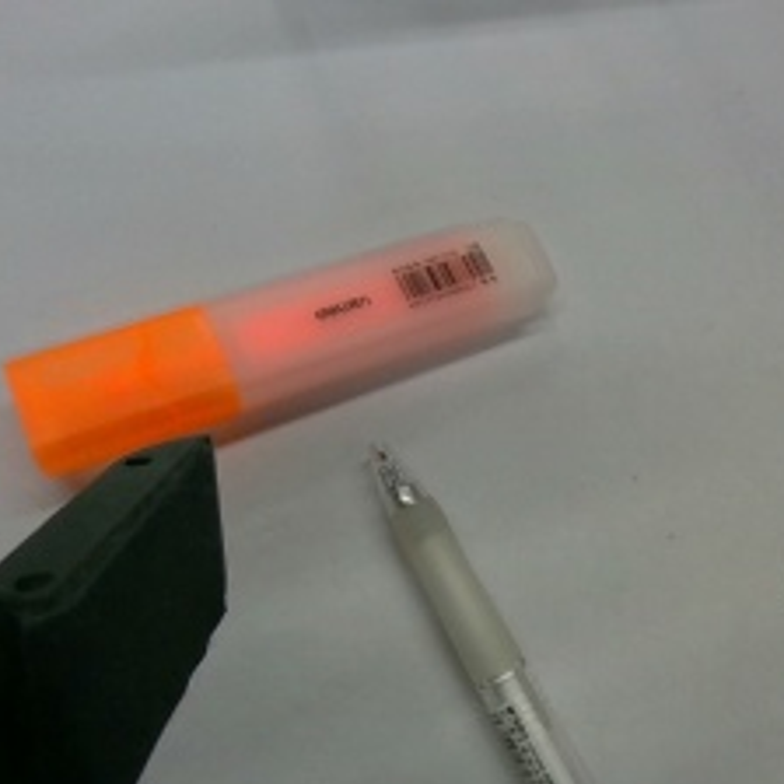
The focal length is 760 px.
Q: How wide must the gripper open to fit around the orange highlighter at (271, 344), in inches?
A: 1.2 in
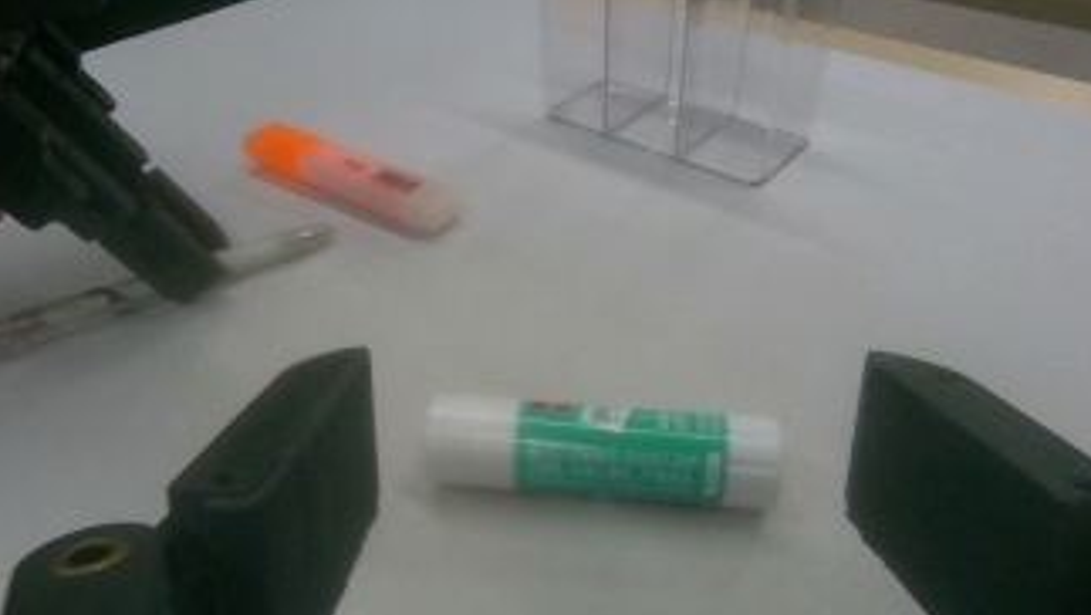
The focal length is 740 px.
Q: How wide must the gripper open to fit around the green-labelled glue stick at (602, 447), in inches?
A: 0.9 in
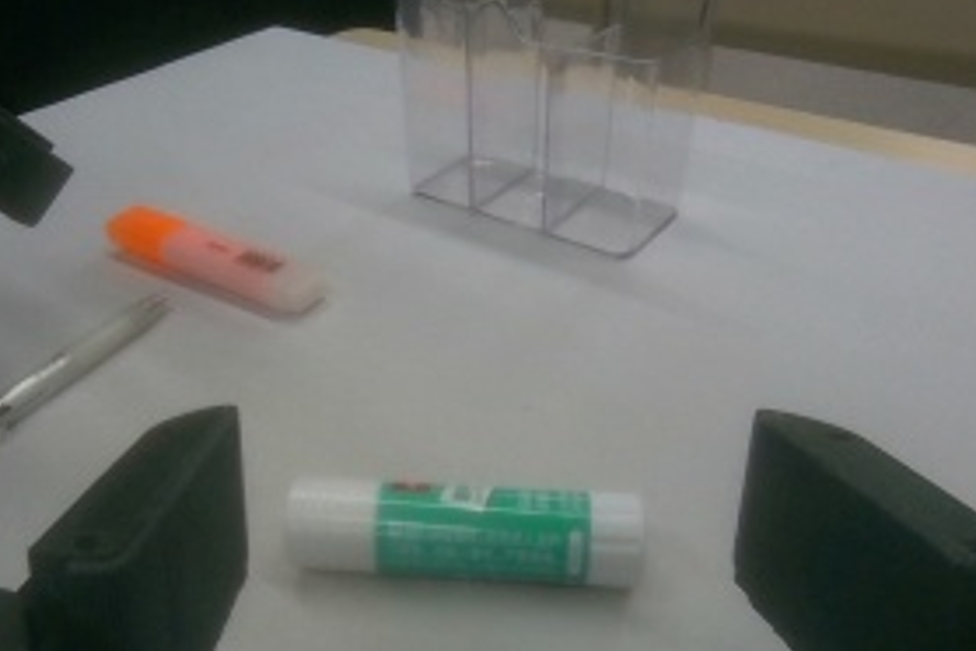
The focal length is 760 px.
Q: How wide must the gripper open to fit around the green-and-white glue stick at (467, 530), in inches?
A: 1.0 in
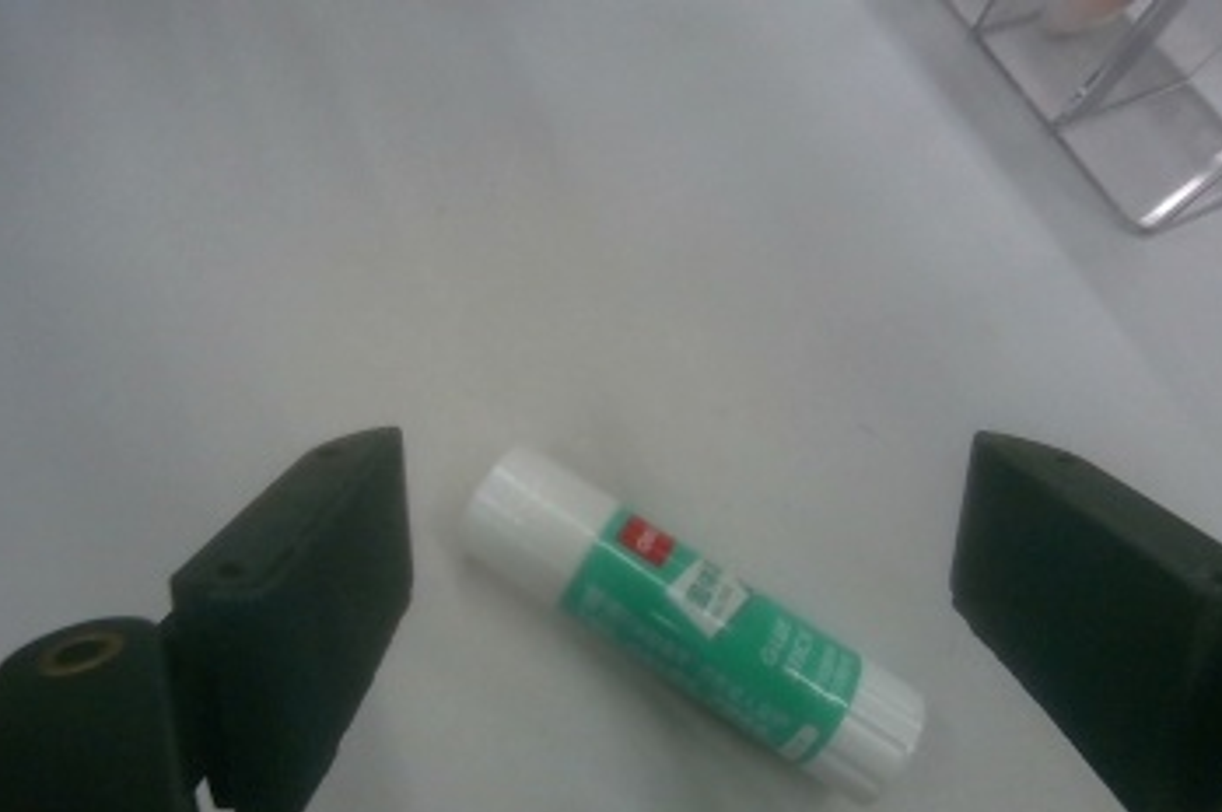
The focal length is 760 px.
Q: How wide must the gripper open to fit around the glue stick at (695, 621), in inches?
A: 0.9 in
